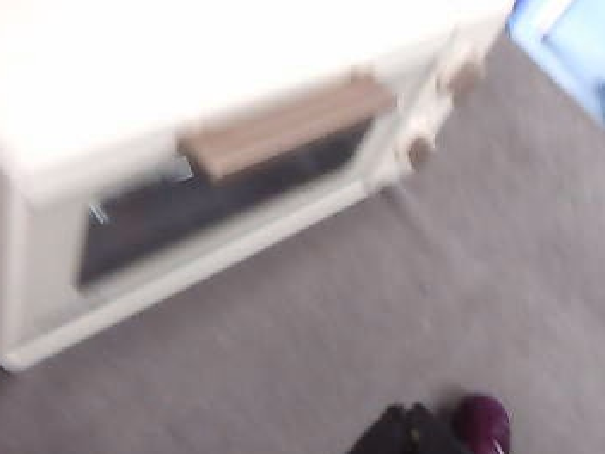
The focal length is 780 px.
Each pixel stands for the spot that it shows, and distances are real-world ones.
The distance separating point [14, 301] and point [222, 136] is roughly 14 centimeters.
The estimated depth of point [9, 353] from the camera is 46 centimeters.
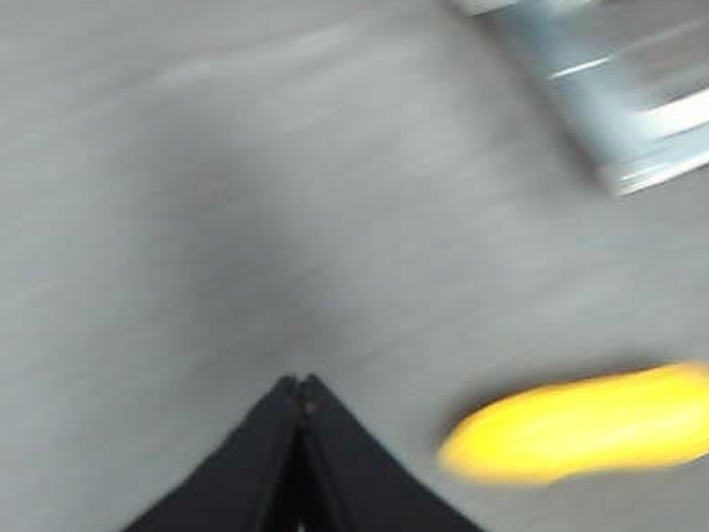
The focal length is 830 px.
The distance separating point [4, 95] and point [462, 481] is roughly 38 centimeters.
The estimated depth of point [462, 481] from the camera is 43 centimeters.
